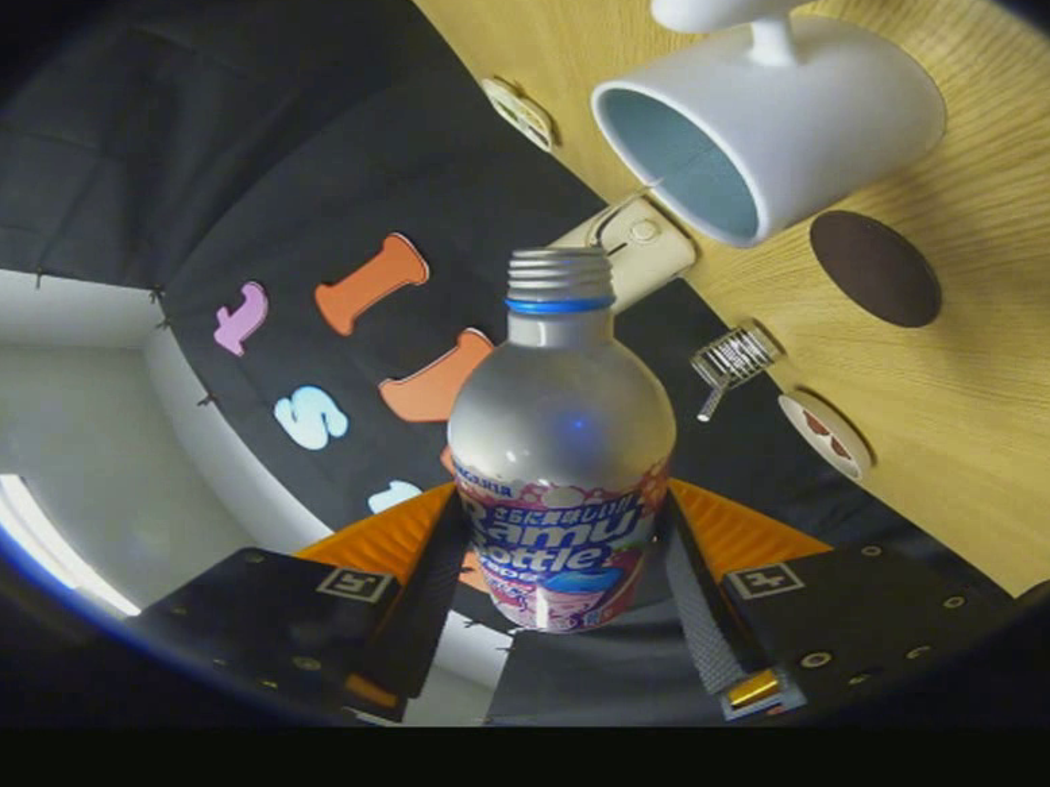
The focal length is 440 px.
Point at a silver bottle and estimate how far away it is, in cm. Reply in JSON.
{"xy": [564, 417], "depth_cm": 10.0}
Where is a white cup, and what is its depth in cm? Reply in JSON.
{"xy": [761, 168], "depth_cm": 6.5}
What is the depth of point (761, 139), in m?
0.063
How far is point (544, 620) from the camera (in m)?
0.120
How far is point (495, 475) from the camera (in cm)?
10.1
